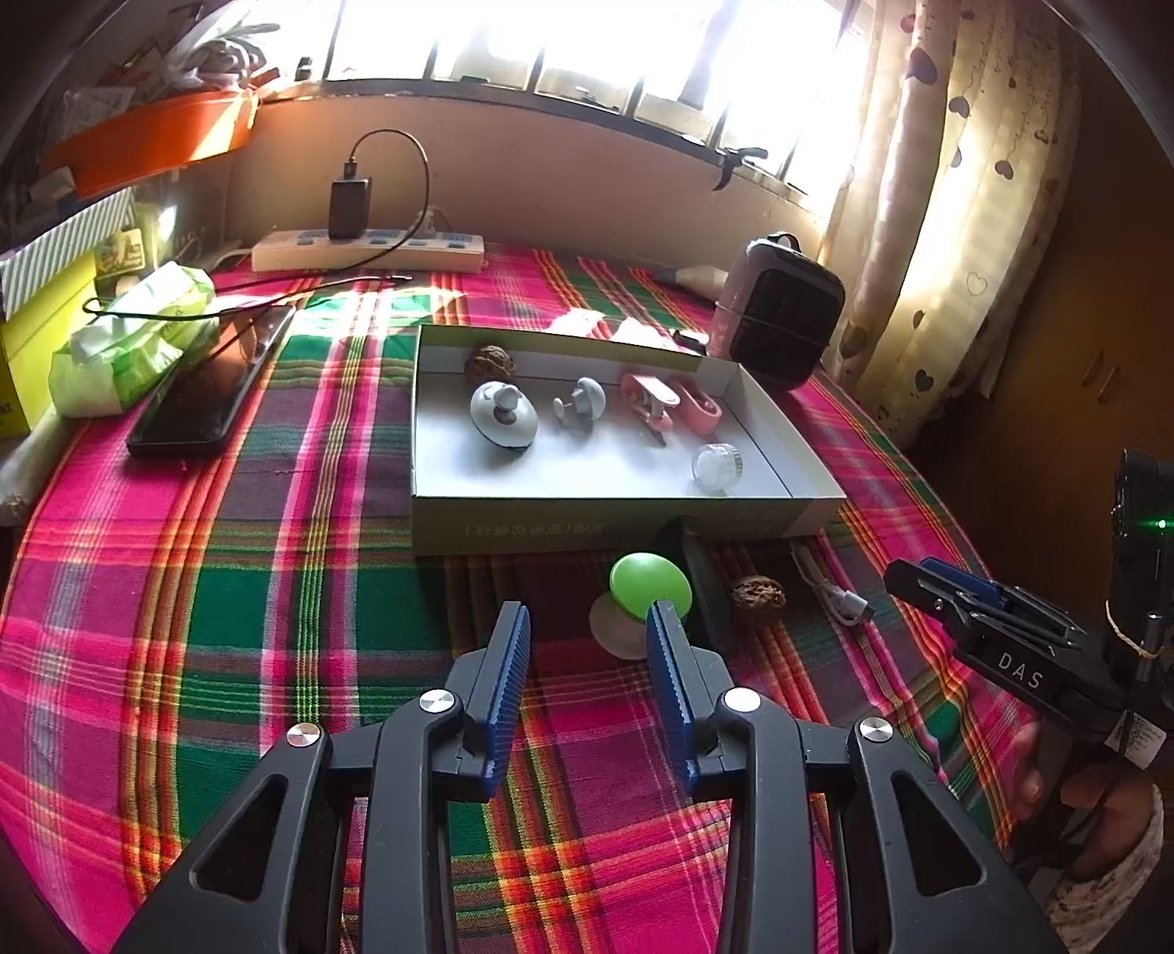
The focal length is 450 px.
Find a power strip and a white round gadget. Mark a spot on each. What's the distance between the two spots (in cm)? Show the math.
Power strip: pixel (312, 249), depth ≈ 34.0 cm
White round gadget: pixel (503, 412), depth ≈ 22.8 cm
Offset across the image ≈ 30.8 cm
Depth offset = 34.0 - 22.8 = 11.2 cm
Distance = √(offset across the image² + depth offset²) = √(30.8² + 11.2²) = 32.8 cm
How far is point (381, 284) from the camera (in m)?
0.353
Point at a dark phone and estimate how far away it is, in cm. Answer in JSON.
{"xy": [226, 369], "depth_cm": 21.4}
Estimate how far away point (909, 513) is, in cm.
33.5
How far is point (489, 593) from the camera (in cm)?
17.9
